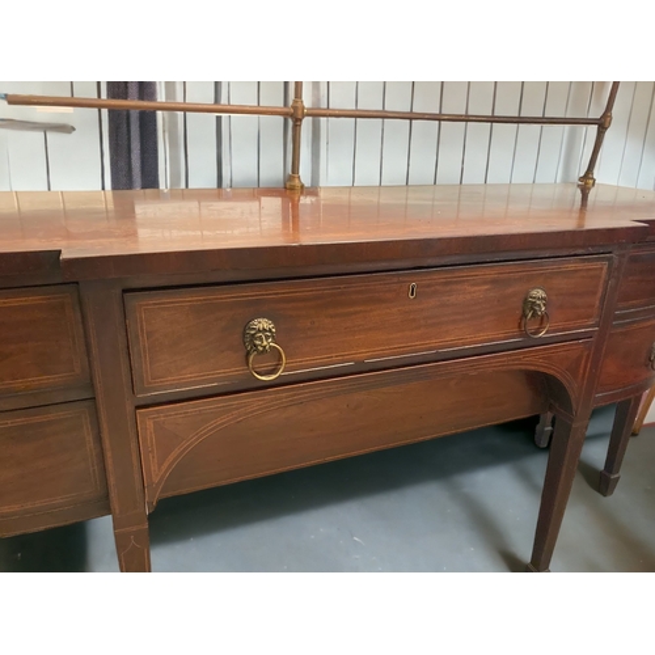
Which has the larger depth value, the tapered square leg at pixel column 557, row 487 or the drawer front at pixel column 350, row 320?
The tapered square leg
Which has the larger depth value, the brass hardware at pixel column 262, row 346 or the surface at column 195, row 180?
The surface at column 195, row 180
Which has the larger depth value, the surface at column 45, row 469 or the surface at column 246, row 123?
The surface at column 246, row 123
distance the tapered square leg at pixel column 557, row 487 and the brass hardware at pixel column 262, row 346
2.7 ft
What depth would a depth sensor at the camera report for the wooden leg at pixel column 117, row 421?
4.2 ft
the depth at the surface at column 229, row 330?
4.3 ft
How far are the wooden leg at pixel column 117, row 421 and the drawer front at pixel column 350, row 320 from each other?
1.3 ft
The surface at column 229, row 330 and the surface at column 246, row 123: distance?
2.8 ft
